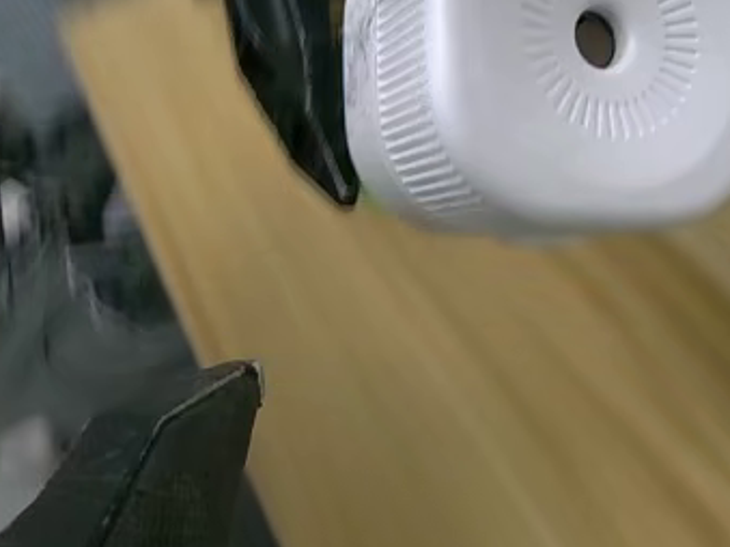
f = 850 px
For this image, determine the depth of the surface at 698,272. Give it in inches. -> Approximately 15.7 in.
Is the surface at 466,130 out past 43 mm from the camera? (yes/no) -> Yes
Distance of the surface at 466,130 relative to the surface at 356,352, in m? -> The distance is about 0.331 m.
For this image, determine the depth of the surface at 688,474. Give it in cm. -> It's roughly 33.6 cm from the lens.
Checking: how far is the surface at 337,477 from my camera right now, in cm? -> Looks like 38.7 cm.
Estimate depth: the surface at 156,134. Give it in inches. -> Roughly 24.1 in from the viewpoint.
